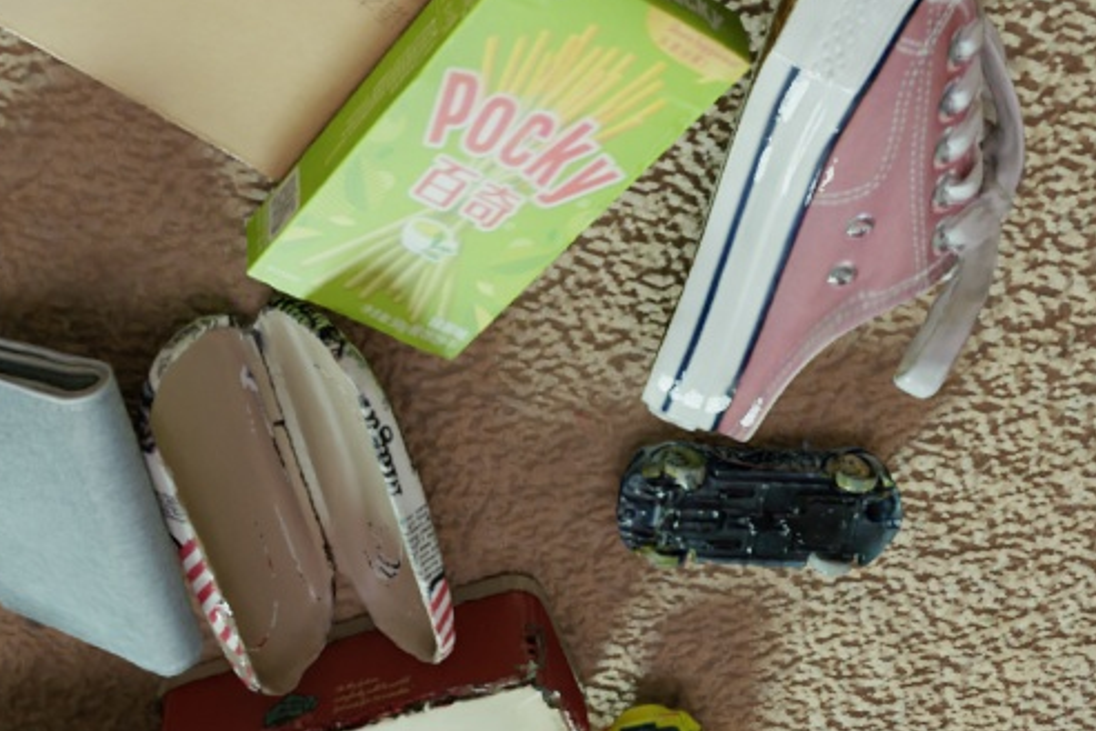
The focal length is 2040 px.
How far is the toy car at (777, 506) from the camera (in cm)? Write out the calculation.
Opposite edges: (617, 497), (902, 515)
True size ~ 10.6 cm
Size in the image = sqrt((902 - 617)**2 + (515 - 497)**2) = 286 px
Distance = focal length * true size / size in the image = 2040 * 10.6 / 286 = 75.6 cm
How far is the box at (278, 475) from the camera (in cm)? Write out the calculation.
Opposite edges: (180, 329), (298, 685)
True size ~ 13.4 cm
Size in the image = sqrt((298 - 180)**2 + (685 - 329)**2) = 375 px
Distance = focal length * true size / size in the image = 2040 * 13.4 / 375 = 72.9 cm
